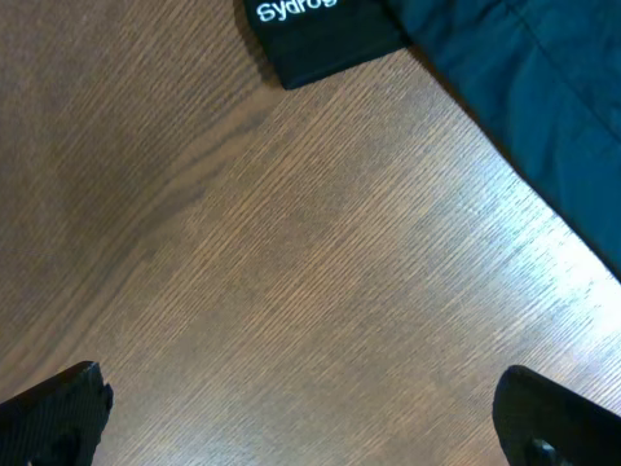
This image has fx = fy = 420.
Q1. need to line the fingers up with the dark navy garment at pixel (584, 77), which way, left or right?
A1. Should be right.

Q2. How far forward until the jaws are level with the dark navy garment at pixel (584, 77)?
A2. 15.6 cm forward.

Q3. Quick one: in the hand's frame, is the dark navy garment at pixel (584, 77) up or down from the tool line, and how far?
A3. It's 5.5 cm up in the gripper's frame.

